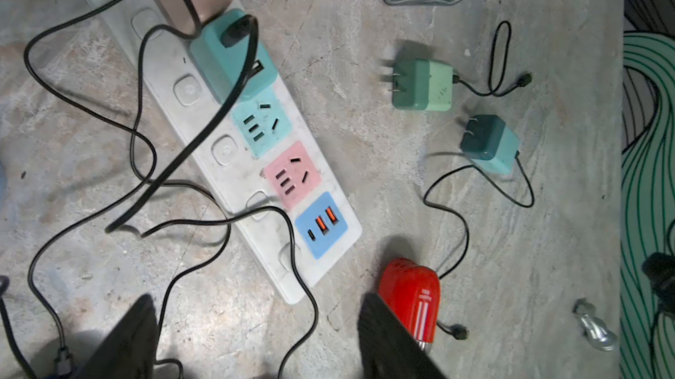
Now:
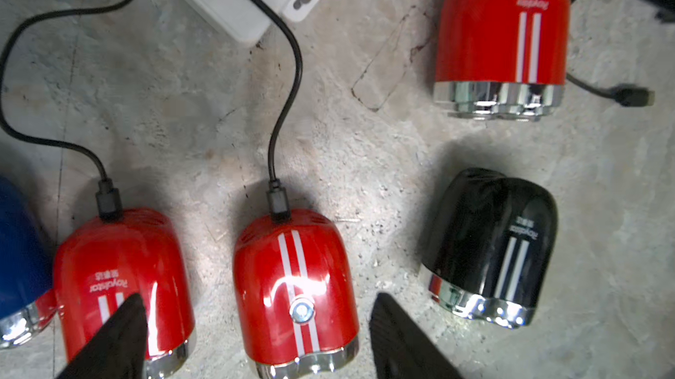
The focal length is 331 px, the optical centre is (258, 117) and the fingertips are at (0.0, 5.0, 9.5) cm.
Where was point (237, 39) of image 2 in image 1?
[287, 302]
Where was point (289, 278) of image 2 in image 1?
out of view
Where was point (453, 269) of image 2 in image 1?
out of view
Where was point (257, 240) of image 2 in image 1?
out of view
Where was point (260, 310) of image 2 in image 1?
out of view
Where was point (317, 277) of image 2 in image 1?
out of view
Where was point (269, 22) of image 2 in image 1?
[304, 295]
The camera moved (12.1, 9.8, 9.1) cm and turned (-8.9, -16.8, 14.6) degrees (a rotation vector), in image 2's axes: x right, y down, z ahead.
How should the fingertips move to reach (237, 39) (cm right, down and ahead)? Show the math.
In image 1: (287, 302)
Lens distortion: small, but non-square pixels can throw off triangulation
Depth: about 13.5 cm
Right of the camera: about -0.9 cm
Down from the camera: about -3.0 cm
From the fingertips = (right, down, depth) - fingertips = (-0.9, -3.0, 13.5) - (0.0, 5.0, 9.5) = (-0.9, -8.0, 4.0) cm
If I closed now, would that point be between the fingertips? no
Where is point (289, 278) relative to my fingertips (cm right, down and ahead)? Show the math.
In image 1: out of view, so can't triangulate
Depth: about 14.4 cm
Right of the camera: about 1.4 cm
Down from the camera: about 6.6 cm
From the fingertips = (right, down, depth) - fingertips = (1.4, 6.6, 14.4) - (0.0, 5.0, 9.5) = (1.4, 1.6, 4.9) cm
If I closed now, would that point be between the fingertips? no
